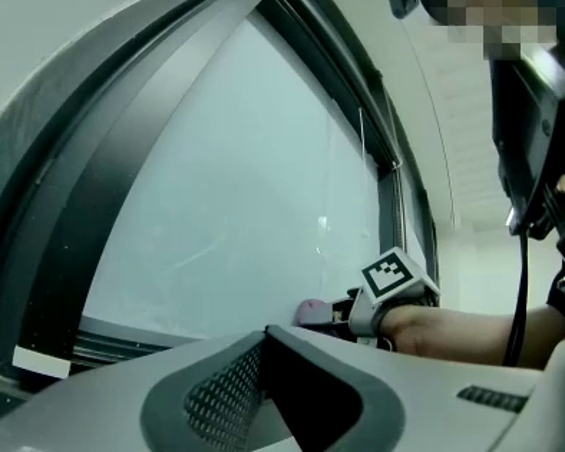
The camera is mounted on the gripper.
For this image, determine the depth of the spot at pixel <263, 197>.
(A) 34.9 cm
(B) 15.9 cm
(A) 34.9 cm
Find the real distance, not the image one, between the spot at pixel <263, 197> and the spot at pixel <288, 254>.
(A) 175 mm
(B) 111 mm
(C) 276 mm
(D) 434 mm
(B) 111 mm
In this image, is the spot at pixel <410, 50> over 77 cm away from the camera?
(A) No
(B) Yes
(B) Yes
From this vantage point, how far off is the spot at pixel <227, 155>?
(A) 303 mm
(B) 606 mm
(A) 303 mm
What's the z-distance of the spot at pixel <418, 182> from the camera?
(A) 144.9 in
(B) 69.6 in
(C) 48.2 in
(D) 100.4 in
(D) 100.4 in
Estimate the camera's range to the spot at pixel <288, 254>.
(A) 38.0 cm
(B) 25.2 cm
(A) 38.0 cm
